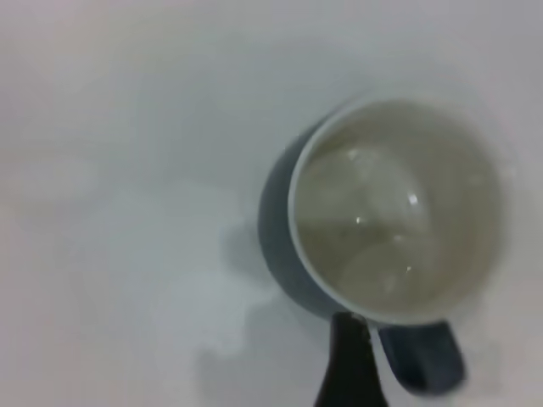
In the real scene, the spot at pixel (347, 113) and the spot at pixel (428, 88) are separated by 114 mm, point to point.
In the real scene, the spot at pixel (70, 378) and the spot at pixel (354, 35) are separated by 228 mm, point to point.
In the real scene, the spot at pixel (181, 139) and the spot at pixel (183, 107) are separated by 17 mm, point to point.
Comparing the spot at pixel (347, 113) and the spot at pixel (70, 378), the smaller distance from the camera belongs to the spot at pixel (347, 113).
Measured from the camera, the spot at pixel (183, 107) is 264 mm away.
